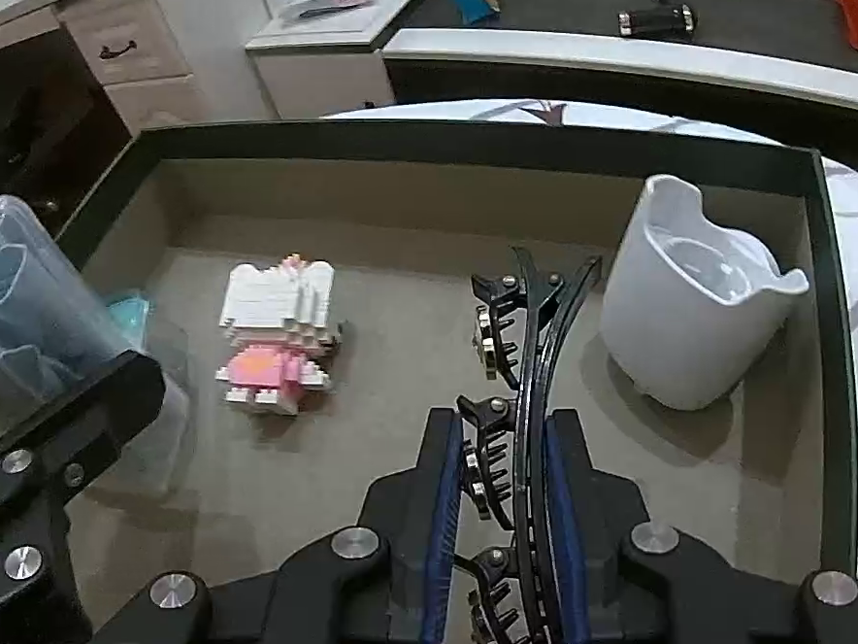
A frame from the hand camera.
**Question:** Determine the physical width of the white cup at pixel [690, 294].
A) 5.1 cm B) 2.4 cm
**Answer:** A

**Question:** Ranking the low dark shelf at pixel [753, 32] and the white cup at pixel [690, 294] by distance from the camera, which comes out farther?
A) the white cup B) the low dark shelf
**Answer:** B

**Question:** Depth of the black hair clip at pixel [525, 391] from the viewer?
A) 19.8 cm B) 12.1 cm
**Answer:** B

